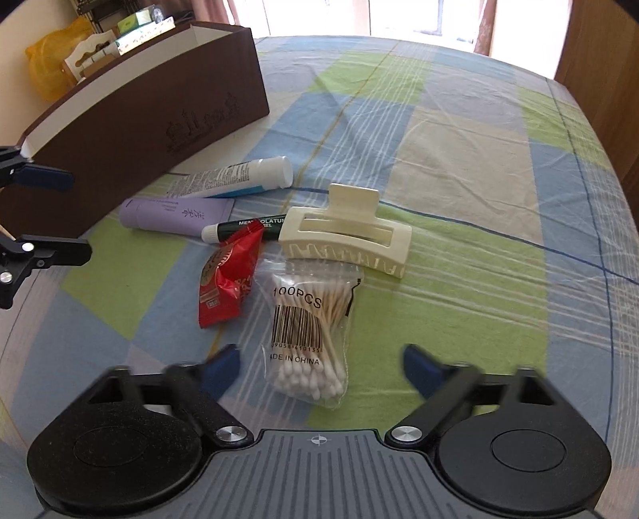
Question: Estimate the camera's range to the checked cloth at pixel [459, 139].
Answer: It's 26.7 cm away.

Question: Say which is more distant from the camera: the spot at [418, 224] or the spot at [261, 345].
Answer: That's the spot at [418, 224].

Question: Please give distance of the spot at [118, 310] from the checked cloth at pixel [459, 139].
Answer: I'd say 36.7 cm.

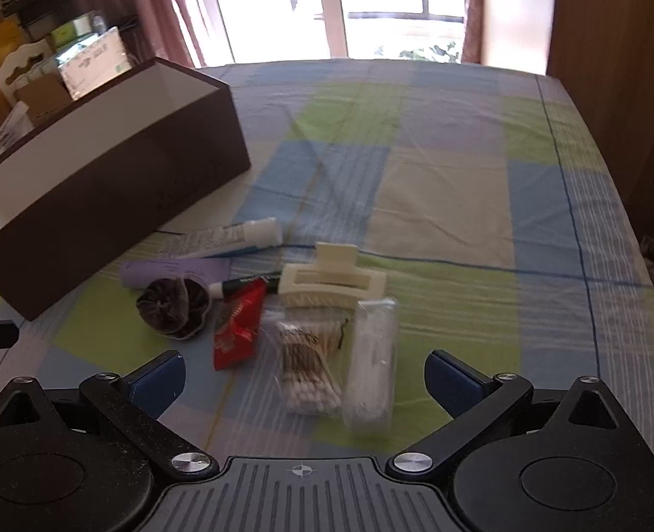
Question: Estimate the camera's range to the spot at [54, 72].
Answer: It's 85.3 cm away.

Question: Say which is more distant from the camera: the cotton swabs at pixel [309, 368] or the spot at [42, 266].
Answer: That's the spot at [42, 266].

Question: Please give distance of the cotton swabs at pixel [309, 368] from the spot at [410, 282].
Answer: I'd say 12.3 cm.

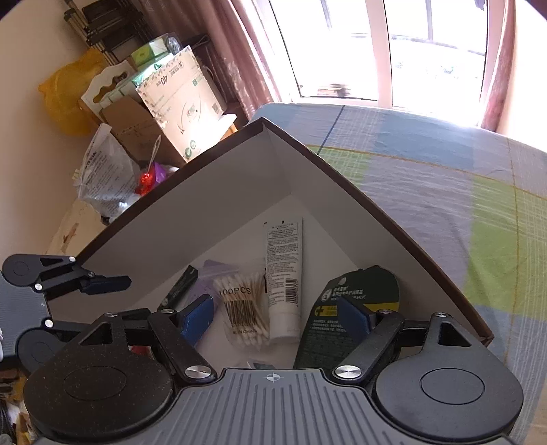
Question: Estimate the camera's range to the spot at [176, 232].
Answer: It's 26.3 cm away.

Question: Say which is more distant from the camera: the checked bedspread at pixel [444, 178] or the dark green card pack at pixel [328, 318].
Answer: That's the checked bedspread.

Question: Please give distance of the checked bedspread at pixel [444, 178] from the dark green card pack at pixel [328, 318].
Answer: I'd say 23.0 cm.

